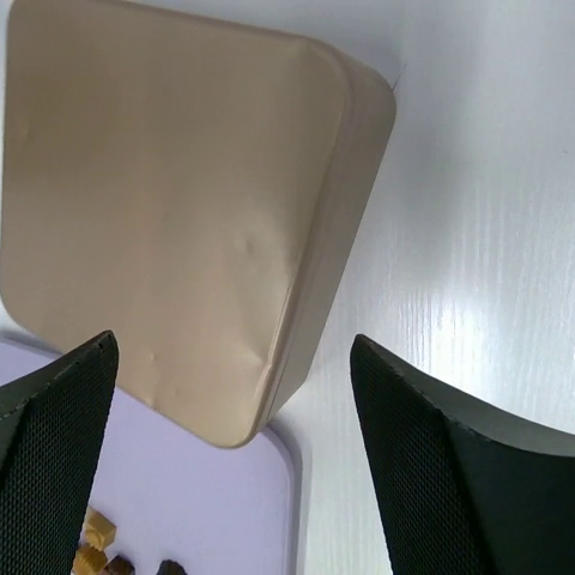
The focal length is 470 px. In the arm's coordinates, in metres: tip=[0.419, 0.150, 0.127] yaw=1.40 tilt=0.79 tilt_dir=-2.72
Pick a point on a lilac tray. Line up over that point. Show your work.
Lilac tray: at (195, 503)
Going straight down, the gripper lands at: (294, 306)
Gap right in the picture ~ -0.099 m
Gap up in the picture ~ -0.179 m
Picture right, in the arm's axes = (cos(yaw), sin(yaw)) = (cos(1.40), sin(1.40)) = (0.170, 0.985)
Picture up, in the arm's axes = (-sin(yaw), cos(yaw)) = (-0.985, 0.170)
Move = gap right * picture right + gap up * picture up = -0.099 * (0.170, 0.985) + (-0.179) * (-0.985, 0.170) = (0.159, -0.128) m
New position = tip + move = (0.419, 0.150) + (0.159, -0.128) = (0.578, 0.022) m
Distance to move = sqrt(0.159**2 + (-0.128)**2) = 0.204 m
Already lined up (within 0.02 m)? 0.204 >= 0.02, so no
